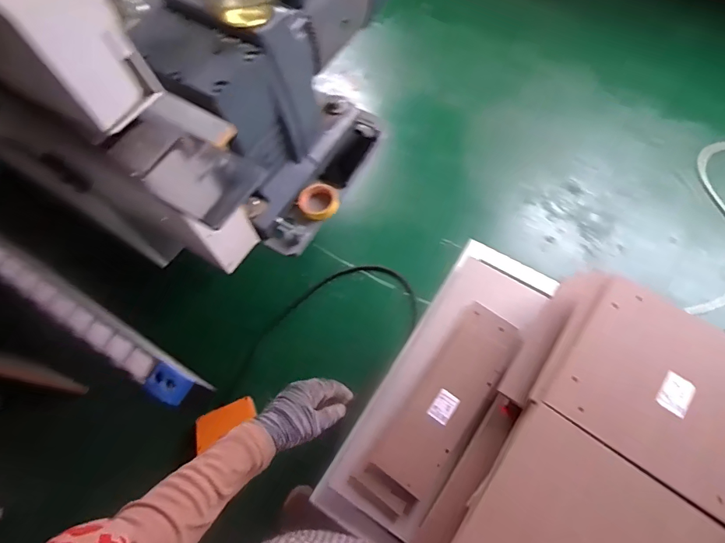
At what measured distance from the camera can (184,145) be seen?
2.717ft

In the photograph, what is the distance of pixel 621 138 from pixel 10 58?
2167mm

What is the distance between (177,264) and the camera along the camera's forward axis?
62.48 inches

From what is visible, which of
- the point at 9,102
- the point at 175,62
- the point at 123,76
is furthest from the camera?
the point at 9,102

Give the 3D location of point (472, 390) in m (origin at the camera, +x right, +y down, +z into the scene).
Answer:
(0.229, 0.249, 0.907)

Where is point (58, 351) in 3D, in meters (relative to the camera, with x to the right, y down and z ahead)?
(-1.072, 0.283, 1.564)

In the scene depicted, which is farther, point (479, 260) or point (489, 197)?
point (489, 197)

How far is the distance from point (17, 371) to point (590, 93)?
2521 millimetres

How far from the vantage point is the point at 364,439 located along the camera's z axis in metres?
0.921

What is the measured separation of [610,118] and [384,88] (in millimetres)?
1137

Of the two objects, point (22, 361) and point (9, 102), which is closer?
point (9, 102)

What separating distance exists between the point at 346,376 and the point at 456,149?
1.360 metres

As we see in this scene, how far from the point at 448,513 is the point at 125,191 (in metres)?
1.280

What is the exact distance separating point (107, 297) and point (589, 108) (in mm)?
2140

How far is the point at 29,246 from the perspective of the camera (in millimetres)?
1281

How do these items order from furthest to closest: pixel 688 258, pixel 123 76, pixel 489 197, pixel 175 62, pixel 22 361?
pixel 489 197 → pixel 688 258 → pixel 22 361 → pixel 175 62 → pixel 123 76

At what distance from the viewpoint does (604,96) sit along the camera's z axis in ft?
6.478

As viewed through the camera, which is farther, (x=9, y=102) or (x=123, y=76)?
(x=9, y=102)

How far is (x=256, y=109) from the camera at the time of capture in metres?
0.895

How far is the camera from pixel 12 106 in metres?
1.031

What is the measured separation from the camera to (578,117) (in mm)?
2024

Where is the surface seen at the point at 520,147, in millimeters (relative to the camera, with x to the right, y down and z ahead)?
(799, -625, 2192)

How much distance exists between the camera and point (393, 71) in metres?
2.342
